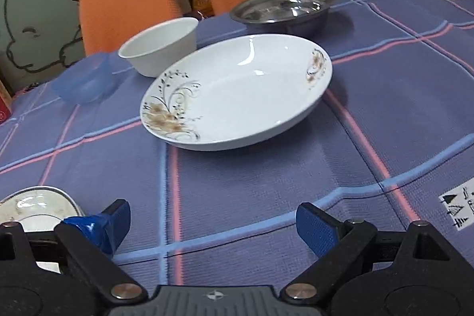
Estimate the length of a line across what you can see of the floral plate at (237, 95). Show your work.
True size ≈ 17.5 cm
Edges: (142, 124), (331, 61)
Size in the image = sqrt((331 - 142)^2 + (124 - 61)^2) = 199 px
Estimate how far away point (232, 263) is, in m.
0.163
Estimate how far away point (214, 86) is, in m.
0.321
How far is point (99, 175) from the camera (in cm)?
26.7
